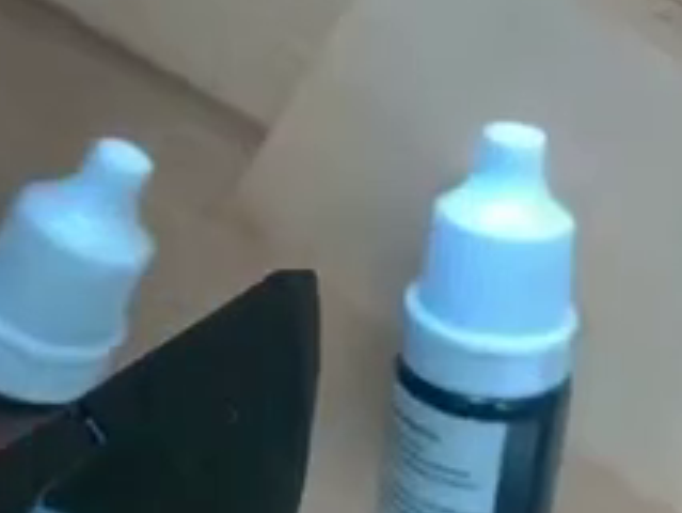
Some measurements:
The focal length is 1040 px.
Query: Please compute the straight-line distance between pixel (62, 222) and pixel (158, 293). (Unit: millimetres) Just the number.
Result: 15
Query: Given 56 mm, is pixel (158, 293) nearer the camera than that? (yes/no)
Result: No.
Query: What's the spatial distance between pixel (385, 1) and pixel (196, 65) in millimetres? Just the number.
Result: 21
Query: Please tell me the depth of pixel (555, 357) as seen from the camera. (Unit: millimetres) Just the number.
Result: 112
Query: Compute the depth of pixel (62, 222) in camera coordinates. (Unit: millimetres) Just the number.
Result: 114
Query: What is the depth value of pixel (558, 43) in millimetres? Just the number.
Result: 105
